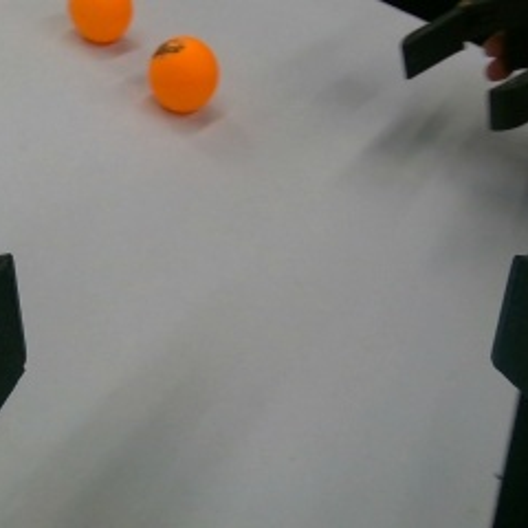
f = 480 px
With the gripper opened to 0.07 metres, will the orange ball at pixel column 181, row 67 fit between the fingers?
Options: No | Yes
Yes
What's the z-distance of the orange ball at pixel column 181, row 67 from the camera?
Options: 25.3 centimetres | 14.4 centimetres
25.3 centimetres
